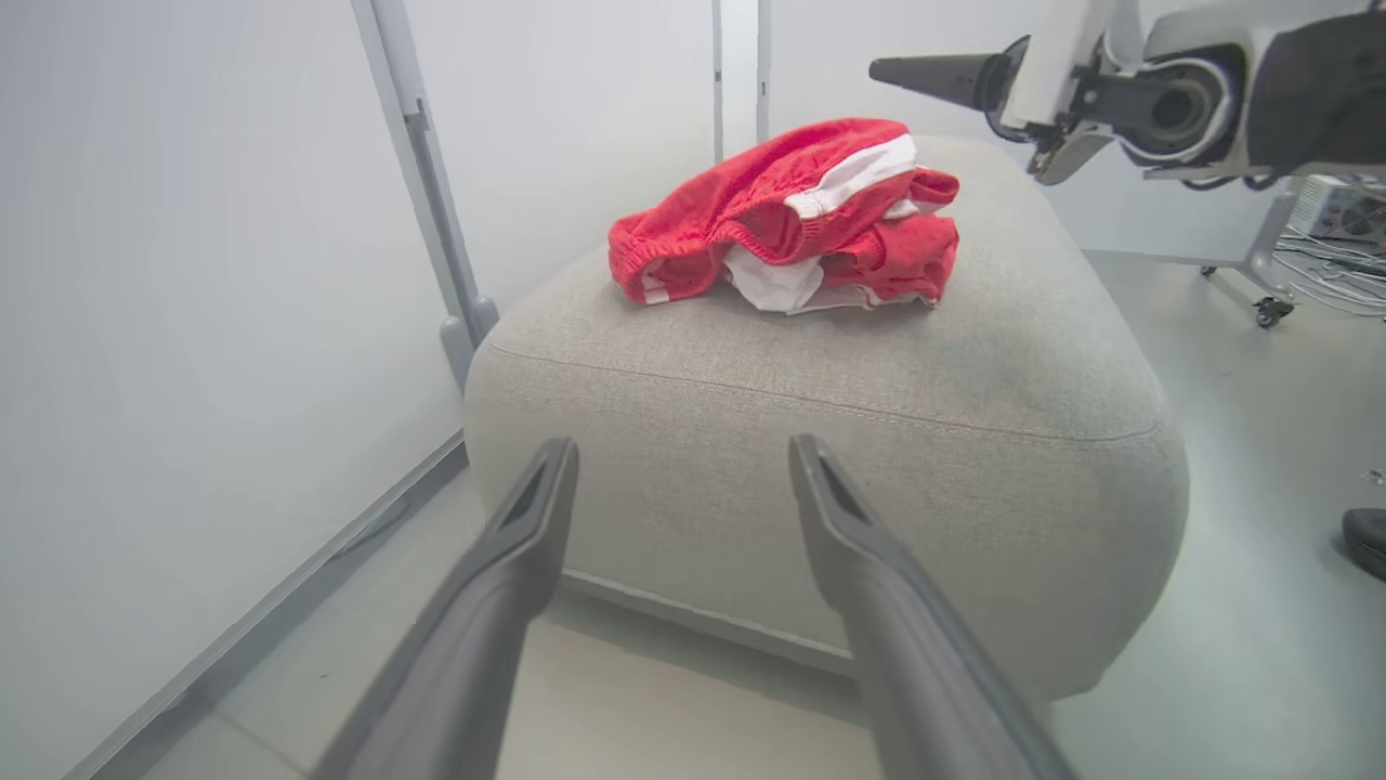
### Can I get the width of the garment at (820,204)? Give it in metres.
Roughly 0.132 m

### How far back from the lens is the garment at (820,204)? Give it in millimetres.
Roughly 339 mm

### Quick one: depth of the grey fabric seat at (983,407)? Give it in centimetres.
Roughly 32.7 cm

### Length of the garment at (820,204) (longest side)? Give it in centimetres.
Roughly 24.6 cm

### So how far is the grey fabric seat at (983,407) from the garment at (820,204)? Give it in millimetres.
Roughly 164 mm

